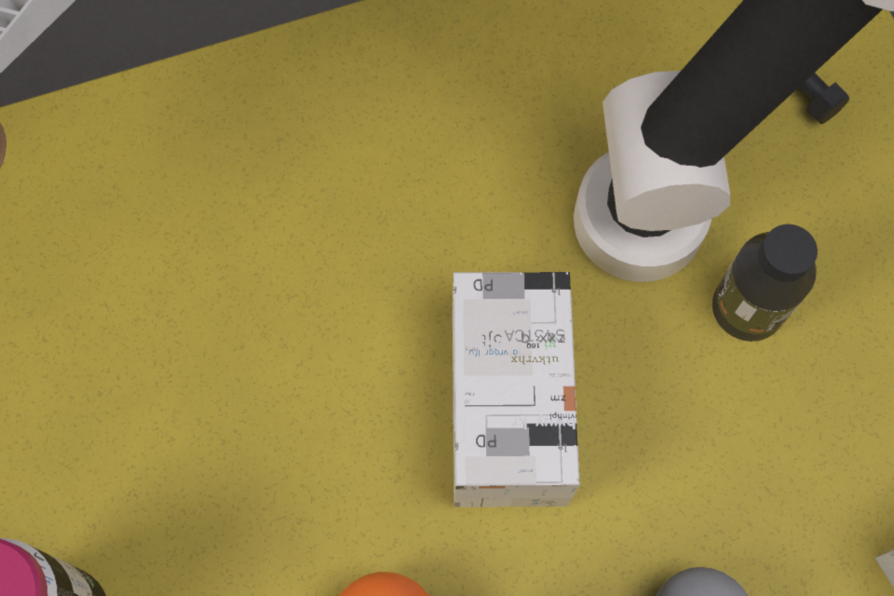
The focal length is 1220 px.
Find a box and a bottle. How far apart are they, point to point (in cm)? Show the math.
Box: pixel (513, 390), depth ≈ 68.0 cm
Bottle: pixel (765, 282), depth ≈ 69.1 cm
Gap across the image ≈ 15.6 cm
Depth gap = 69.1 - 68.0 = 1.1 cm
Total distance = sqrt(gap across the image^2 + depth gap^2) = sqrt(15.6^2 + 1.1^2) = 15.6 cm
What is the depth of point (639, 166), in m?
0.66
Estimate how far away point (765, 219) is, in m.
0.79
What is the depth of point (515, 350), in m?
0.69
